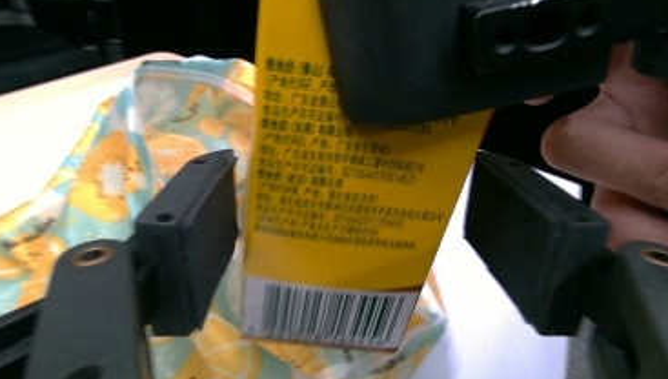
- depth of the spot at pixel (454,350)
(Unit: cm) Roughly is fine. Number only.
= 24
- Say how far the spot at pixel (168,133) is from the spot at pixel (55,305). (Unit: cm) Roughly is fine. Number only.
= 19
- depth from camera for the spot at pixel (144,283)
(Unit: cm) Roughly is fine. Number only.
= 7
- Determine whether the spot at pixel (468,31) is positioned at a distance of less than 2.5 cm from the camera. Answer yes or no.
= no
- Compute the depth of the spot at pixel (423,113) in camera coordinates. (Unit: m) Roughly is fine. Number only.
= 0.06
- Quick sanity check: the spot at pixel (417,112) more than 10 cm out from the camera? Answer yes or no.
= no
